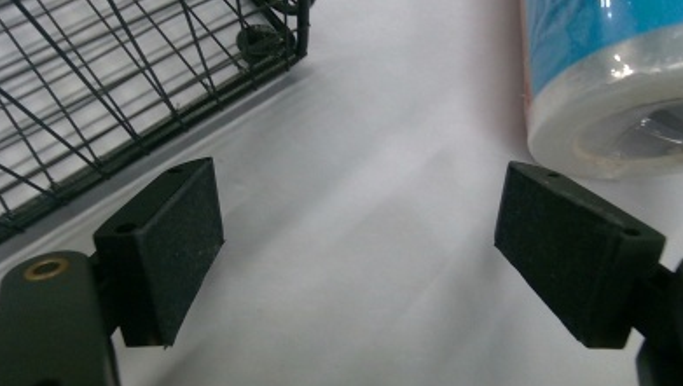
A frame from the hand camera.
[request] Please report the distance between the lens and the blue roll @ (608, 79). In m, please.
[reply] From where the picture was taken, the blue roll @ (608, 79) is about 0.092 m away.
[request] is the surface at (179, 262) nearer to camera compared to the point @ (383, 158)
Return a boolean.
[reply] True
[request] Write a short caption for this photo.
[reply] Open gripper near a wire basket and wrapped roll
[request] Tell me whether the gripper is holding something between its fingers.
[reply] No, the space between the gripper's fingers is empty.
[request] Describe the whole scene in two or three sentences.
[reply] Two dark gripper fingers reach in from the left and right over a plain white surface. A black wire basket or rack sits at the upper left, and a roll-shaped item with a blue label and clear plastic wrapping is at the upper right.
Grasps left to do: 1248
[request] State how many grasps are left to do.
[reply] There are 1248 grasps left to do.
